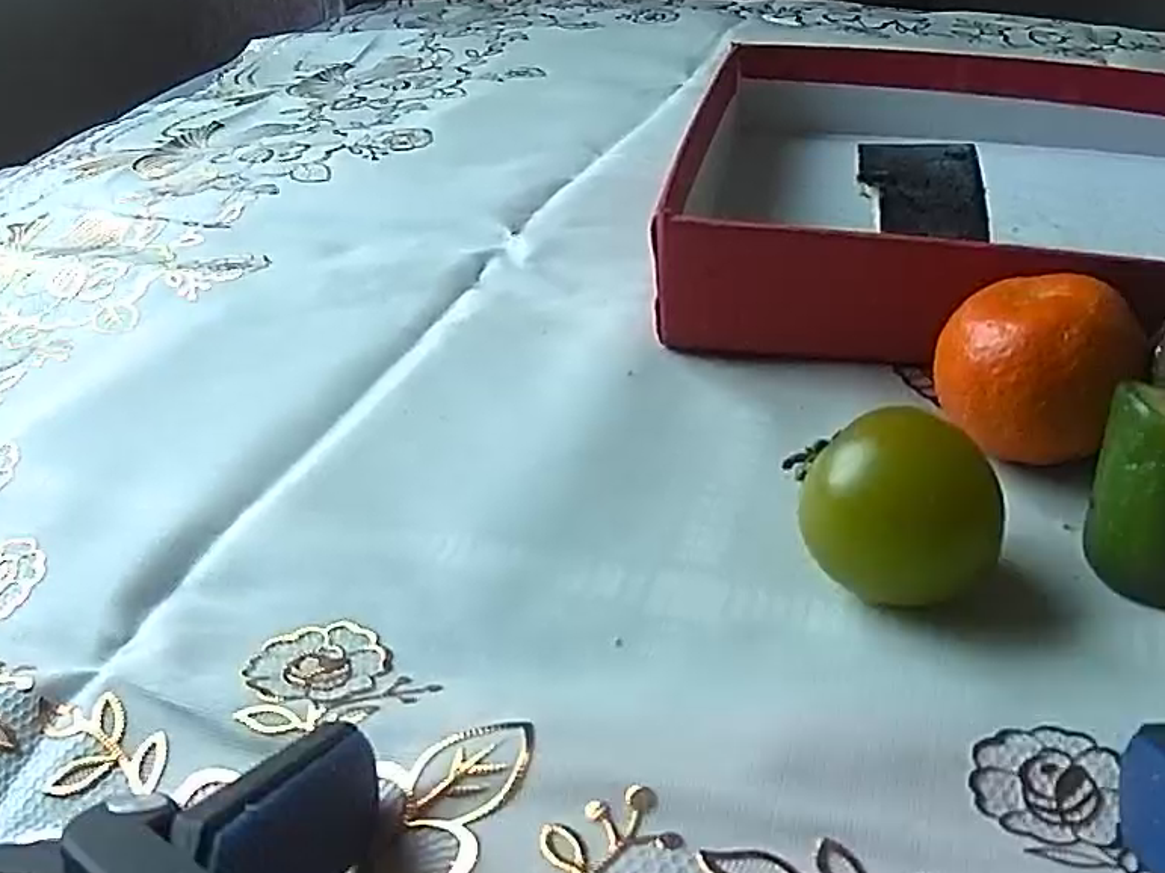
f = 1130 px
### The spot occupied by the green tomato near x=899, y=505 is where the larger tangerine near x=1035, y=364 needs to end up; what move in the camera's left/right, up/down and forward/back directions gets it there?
Left 32 millimetres / down 27 millimetres / back 35 millimetres.

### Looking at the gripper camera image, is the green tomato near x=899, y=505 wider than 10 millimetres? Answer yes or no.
Yes.

